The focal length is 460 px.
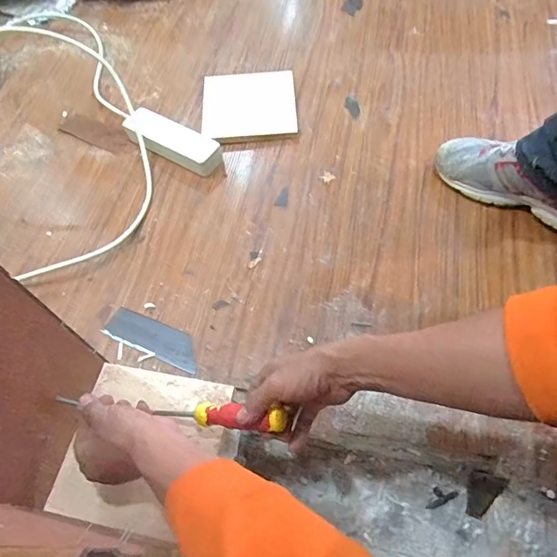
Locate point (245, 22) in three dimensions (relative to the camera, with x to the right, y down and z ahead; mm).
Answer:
(-77, -591, 1057)

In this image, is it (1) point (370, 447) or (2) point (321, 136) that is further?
(2) point (321, 136)

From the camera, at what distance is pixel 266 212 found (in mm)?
777

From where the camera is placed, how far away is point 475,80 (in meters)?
0.896

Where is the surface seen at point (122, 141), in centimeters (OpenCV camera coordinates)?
(-30.3, -26.5, 88.8)

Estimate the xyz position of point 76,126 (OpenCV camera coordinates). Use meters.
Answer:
(-0.405, -0.306, 0.920)

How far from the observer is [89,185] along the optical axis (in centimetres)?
84.4

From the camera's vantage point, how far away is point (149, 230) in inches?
30.62

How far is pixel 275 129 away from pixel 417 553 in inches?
28.32

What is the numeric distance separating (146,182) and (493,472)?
2.304 ft

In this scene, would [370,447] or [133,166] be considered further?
[133,166]

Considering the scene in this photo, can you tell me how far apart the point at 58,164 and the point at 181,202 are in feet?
0.898

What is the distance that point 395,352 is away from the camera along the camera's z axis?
1.328 feet

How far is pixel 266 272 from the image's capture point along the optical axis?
28.22 inches

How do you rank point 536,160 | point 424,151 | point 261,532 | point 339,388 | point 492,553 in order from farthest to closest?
point 424,151 → point 536,160 → point 492,553 → point 339,388 → point 261,532

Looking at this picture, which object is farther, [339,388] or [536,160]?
[536,160]

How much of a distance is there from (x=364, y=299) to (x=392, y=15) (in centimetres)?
72.7

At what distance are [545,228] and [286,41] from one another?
0.668 m

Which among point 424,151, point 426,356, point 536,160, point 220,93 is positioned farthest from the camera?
point 220,93

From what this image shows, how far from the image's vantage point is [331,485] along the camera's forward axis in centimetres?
60.2

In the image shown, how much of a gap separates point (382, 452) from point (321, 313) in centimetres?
20.5

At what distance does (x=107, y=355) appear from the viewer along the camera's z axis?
659 millimetres

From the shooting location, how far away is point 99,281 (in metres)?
0.734
